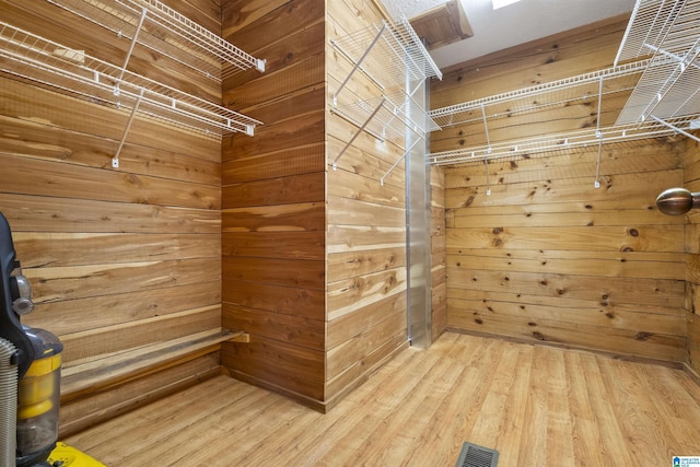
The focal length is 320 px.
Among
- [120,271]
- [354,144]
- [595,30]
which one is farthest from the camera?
[595,30]

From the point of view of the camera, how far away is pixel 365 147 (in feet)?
6.11

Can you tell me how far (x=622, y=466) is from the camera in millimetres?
1127

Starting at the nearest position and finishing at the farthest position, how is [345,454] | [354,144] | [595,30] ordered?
[345,454], [354,144], [595,30]

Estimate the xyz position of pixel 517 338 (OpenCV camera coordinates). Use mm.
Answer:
(1307, 817, 2457)

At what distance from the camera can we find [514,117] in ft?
8.18

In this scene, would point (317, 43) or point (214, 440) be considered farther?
point (317, 43)

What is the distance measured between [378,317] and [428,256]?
0.68m

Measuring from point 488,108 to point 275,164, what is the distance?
6.26 feet

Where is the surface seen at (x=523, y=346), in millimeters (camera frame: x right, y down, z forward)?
(1297, 843, 2361)

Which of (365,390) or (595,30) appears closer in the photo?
(365,390)

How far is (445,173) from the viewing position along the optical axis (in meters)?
2.77

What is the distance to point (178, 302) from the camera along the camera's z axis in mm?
1694

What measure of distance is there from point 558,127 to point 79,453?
3.13 m

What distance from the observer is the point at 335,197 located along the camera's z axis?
1575 mm

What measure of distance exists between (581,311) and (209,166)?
2678mm

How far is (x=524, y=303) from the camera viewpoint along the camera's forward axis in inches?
96.2

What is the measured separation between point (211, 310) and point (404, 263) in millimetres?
1307

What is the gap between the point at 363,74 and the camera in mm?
1869

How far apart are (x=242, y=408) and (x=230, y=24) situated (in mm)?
2148

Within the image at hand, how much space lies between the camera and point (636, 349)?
81.9 inches

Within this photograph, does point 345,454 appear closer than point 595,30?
Yes

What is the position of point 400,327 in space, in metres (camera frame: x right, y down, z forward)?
(0.36, 0.67, 2.24)
